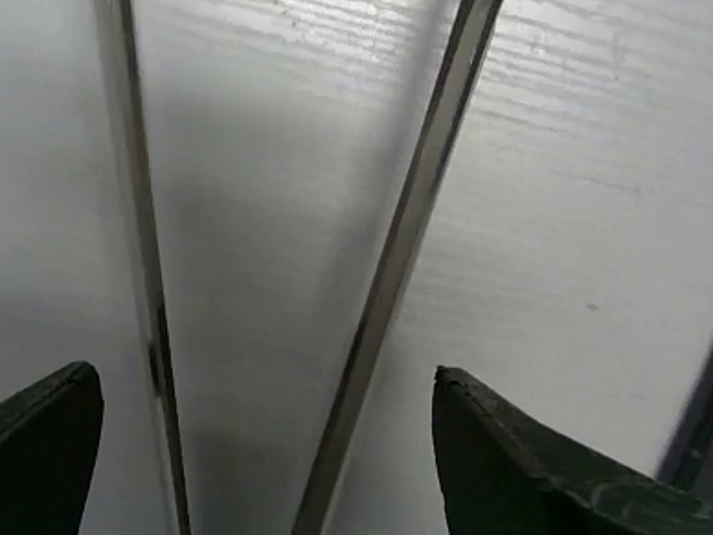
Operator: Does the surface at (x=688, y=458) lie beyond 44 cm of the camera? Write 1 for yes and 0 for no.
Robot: 0
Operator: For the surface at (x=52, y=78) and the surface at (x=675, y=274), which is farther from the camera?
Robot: The surface at (x=675, y=274).
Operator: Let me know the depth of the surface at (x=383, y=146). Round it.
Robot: 16 cm.
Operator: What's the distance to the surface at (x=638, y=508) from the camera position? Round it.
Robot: 8 cm.
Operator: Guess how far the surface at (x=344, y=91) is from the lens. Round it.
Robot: 16 cm.
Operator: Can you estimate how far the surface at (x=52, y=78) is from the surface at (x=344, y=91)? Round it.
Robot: 6 cm.
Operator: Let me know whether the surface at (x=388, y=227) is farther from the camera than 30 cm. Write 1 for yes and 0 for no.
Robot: 0
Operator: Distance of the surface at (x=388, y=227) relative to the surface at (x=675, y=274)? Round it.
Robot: 7 cm.
